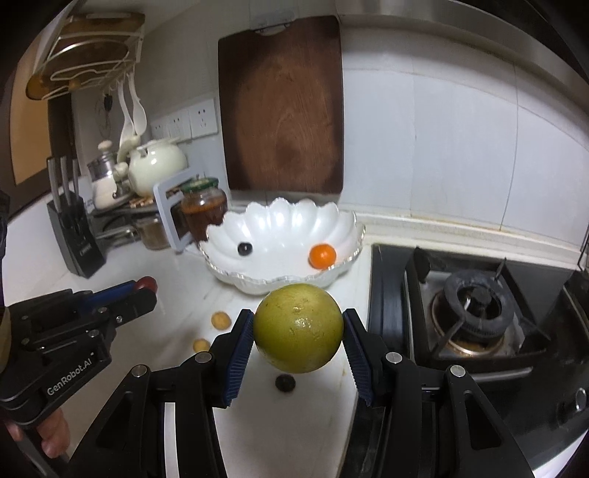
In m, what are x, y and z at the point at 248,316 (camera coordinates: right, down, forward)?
(-0.025, 0.032, 0.110)

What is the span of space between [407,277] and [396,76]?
375 millimetres

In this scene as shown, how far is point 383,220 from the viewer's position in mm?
467

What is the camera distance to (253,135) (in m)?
0.43

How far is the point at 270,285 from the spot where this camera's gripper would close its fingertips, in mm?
156

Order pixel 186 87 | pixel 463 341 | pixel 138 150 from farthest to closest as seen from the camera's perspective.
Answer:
pixel 186 87 > pixel 138 150 > pixel 463 341

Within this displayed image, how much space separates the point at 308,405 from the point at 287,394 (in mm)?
26

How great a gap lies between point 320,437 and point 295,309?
16.8 centimetres

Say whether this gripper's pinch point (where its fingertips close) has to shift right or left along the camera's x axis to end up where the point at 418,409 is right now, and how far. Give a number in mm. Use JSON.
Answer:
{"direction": "right", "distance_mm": 33}

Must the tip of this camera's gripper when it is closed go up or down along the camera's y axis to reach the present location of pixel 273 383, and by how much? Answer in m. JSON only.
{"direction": "down", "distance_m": 0.109}

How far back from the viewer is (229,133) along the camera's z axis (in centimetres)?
43.8

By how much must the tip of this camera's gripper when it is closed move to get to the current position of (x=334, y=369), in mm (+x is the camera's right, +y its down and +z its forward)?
(41, 97, 104)

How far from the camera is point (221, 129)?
1.525 ft

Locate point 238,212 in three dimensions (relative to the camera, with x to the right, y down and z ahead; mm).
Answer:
(-153, -104, 566)

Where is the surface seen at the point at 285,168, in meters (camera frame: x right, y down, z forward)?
(-0.026, -0.176, 0.449)

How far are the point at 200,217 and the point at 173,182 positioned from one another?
109mm

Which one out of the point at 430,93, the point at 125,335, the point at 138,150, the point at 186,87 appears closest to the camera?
the point at 125,335

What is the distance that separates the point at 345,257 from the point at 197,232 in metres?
0.30

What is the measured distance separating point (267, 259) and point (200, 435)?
383 millimetres

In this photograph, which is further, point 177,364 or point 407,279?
point 407,279

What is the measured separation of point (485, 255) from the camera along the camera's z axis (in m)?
0.39

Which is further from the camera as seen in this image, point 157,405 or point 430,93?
point 430,93

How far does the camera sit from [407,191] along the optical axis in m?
0.43

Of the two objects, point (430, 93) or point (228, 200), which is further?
point (228, 200)

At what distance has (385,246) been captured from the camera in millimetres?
434

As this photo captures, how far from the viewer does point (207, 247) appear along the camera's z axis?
1.195 ft

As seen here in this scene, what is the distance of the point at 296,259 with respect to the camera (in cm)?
41.3
